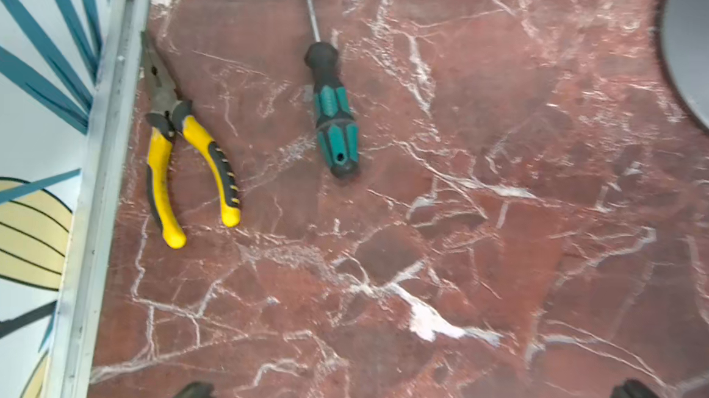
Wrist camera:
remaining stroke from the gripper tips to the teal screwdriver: 0.23 metres
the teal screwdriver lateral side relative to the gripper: left
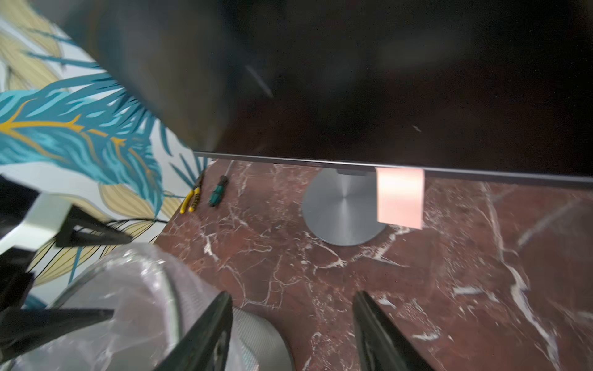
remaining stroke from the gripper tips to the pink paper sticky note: 0.17 metres
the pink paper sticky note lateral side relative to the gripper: right
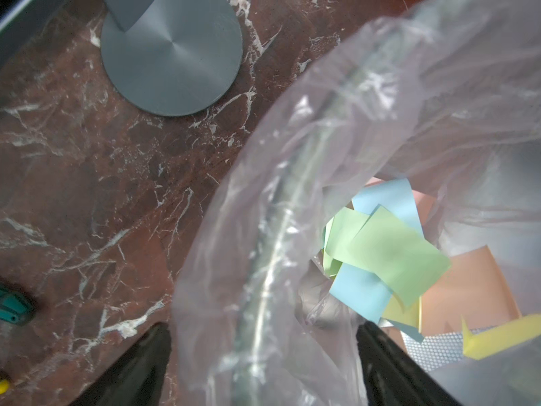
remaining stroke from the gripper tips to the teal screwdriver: 0.13 metres
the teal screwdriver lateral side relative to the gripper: left
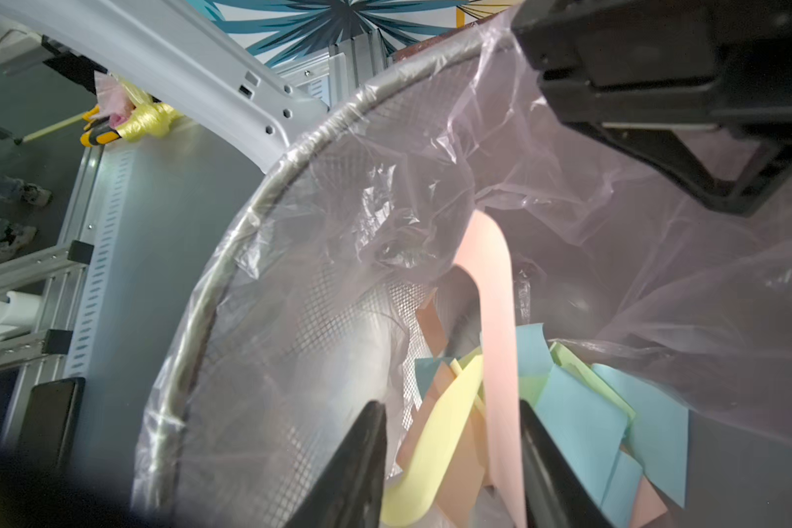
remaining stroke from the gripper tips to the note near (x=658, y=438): 0.07 metres
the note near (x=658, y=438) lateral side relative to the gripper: right
